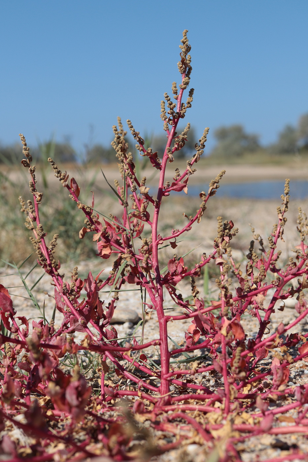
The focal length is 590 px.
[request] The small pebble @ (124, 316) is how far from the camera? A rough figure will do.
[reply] around 0.61 m
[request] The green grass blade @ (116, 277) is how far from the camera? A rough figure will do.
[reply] around 0.42 m
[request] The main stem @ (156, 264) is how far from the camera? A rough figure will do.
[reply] around 0.41 m
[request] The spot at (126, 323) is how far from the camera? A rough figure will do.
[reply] around 0.62 m
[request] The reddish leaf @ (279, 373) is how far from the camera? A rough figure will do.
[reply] around 0.37 m
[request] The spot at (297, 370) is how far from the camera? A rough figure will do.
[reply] around 0.48 m
